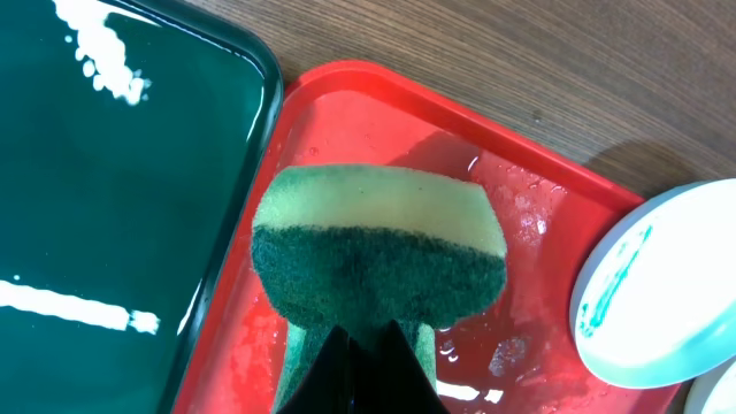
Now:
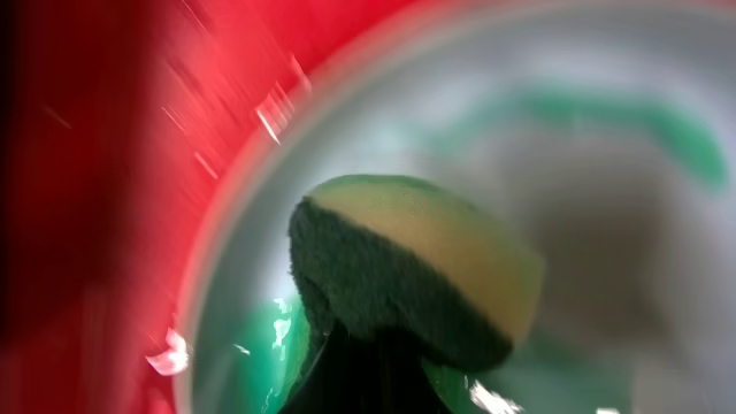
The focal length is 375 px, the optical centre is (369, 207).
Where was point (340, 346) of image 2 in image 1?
on the gripper
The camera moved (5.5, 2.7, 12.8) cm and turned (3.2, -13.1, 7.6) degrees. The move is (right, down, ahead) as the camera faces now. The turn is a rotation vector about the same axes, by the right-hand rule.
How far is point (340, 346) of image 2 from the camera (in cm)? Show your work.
In image 1: it moves with the camera, so can't triangulate
Depth ≈ 7.8 cm
